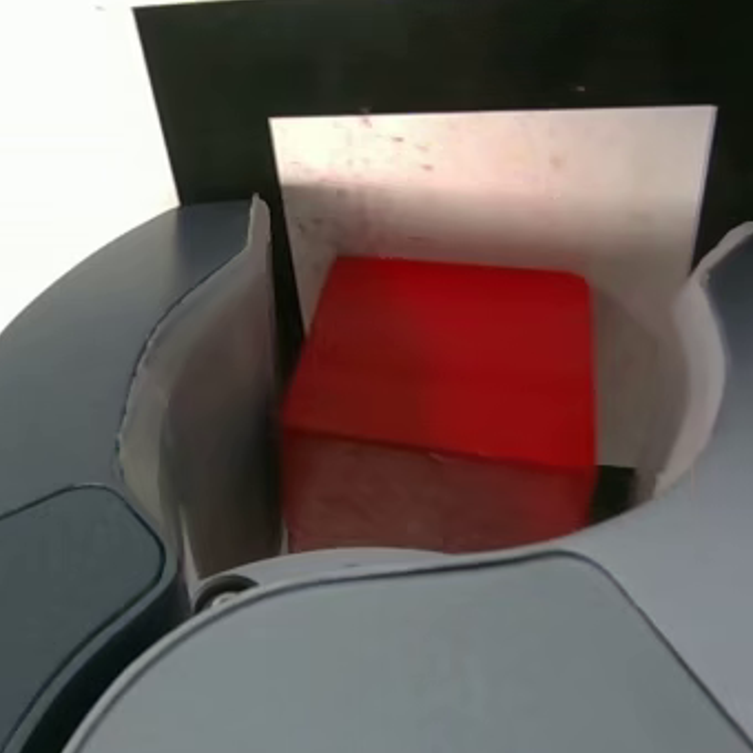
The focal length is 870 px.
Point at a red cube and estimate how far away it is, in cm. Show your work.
Pixel: (439, 404)
Endpoints: (286, 404), (594, 404)
Size in the image = 594 − 286 = 308 px
Real size ≈ 4.0 cm
Depth = focal length × real size / size in the image = 870 × 4.0 / 308 = 11.3 cm
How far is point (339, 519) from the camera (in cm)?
12.2
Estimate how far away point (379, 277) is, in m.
0.14
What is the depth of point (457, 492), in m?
0.11
